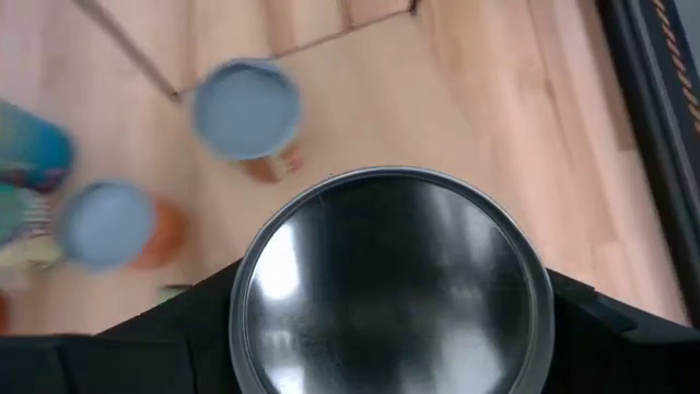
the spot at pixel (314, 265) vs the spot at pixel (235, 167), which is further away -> It would be the spot at pixel (235, 167).
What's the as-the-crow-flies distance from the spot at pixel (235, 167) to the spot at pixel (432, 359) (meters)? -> Somewhere around 0.21 m.
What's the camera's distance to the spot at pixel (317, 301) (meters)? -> Its depth is about 0.09 m.
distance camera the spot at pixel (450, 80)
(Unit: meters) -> Close to 0.33 m.
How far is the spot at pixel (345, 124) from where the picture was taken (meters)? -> 0.27 m, roughly.
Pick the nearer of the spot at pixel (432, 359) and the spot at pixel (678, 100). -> The spot at pixel (432, 359) is the nearer one.
